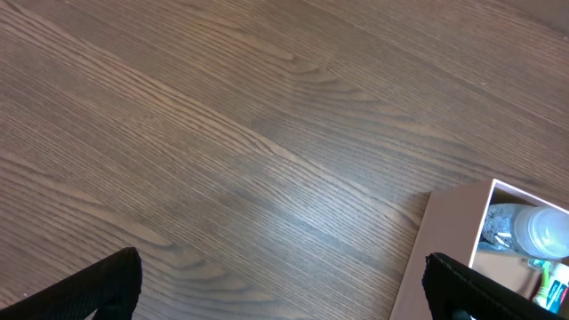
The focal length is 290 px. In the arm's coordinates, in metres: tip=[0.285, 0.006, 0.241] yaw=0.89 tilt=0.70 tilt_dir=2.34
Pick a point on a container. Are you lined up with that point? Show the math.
Container: at (442, 227)
Going straight down, the gripper lands at: (261, 240)
Offset right in the picture: about 0.193 m
Offset up in the picture: about 0.016 m
Picture right, in the arm's axes = (cos(yaw), sin(yaw)) = (cos(0.89), sin(0.89)) = (0.629, 0.777)
Picture up, in the arm's axes = (-sin(yaw), cos(yaw)) = (-0.777, 0.629)
Move = offset right * picture right + offset up * picture up = 0.193 * (0.629, 0.777) + 0.016 * (-0.777, 0.629) = (0.109, 0.160) m
Goal = tip + move = (0.285, 0.006) + (0.109, 0.160) = (0.394, 0.166) m
Length of the move = sqrt(0.109^2 + 0.160^2) = 0.194 m
Lined up (within 0.02 m)? 0.194 >= 0.02, so no
